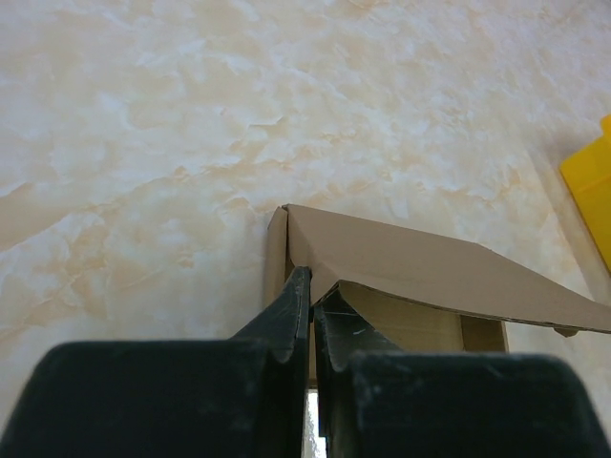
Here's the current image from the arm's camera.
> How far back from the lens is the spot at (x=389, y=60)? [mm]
319 millimetres.
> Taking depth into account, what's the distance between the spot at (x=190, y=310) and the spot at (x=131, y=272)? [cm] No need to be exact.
3 centimetres.
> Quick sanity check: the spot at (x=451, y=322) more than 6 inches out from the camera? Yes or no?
Yes.
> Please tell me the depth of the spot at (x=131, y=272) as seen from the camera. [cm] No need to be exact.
18 centimetres.
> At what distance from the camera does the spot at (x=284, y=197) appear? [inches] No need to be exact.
9 inches.
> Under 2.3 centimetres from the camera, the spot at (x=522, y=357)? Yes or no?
No.
